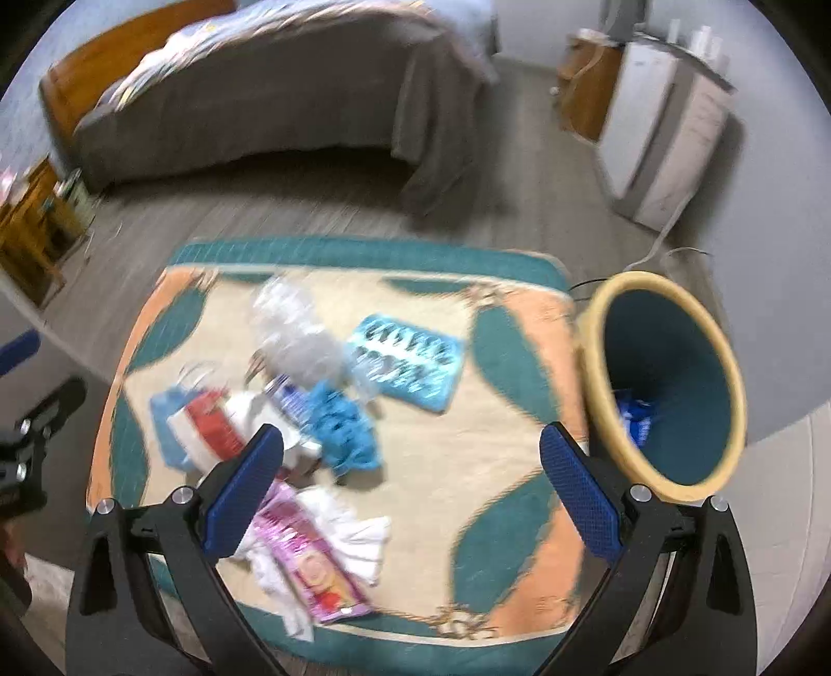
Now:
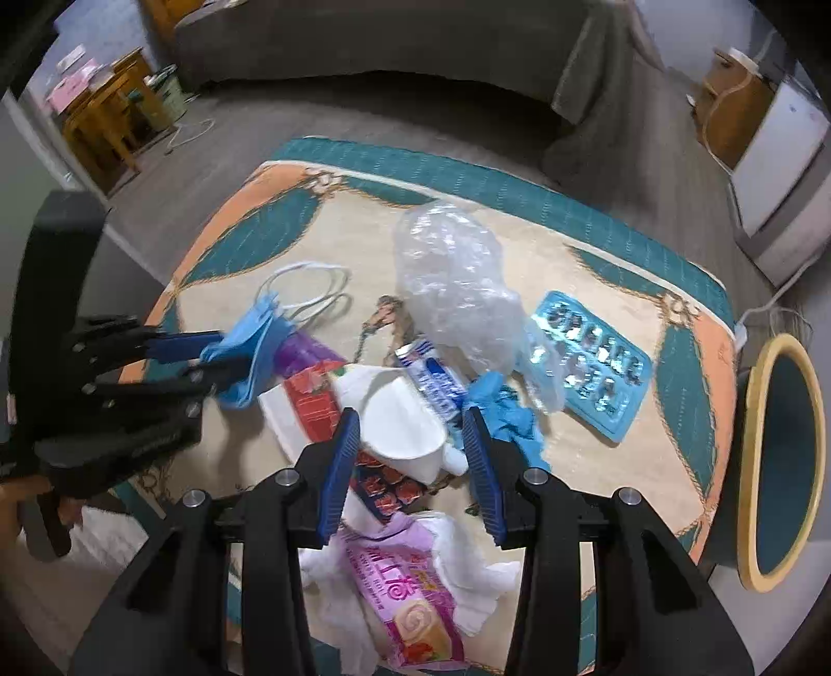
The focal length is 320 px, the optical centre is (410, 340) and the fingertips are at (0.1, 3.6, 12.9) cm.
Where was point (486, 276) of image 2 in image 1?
[304, 321]
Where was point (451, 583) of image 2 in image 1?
[336, 539]
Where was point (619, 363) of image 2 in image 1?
[429, 351]
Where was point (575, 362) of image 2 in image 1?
[391, 360]
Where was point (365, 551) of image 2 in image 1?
[265, 518]
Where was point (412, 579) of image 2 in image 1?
[303, 535]
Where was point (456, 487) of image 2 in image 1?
[324, 468]
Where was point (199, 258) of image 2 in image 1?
[132, 353]
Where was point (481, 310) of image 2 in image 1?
[302, 345]
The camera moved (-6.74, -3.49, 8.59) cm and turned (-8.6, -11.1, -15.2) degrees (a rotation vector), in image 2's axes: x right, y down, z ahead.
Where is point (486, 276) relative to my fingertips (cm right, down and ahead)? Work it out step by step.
Same point in image 1: (304, 321)
Lens distortion: too large to triangulate
Depth by eye ~ 16.7 cm
Right of the camera ~ 4.1 cm
Down from the camera ~ -3.5 cm
Offset = (right, down, depth) - fingertips = (4.1, -3.5, 16.7) - (0.1, 3.6, 12.9) = (4.0, -7.1, 3.8) cm
Between the fingers? no
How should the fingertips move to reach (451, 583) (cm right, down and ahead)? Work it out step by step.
Same point in image 1: (336, 539)
Lens distortion: too large to triangulate
Depth by eye ~ 14.0 cm
Right of the camera ~ 2.3 cm
Down from the camera ~ 13.6 cm
Offset = (right, down, depth) - fingertips = (2.3, 13.6, 14.0) - (0.1, 3.6, 12.9) = (2.2, 10.0, 1.1) cm
Between the fingers? no
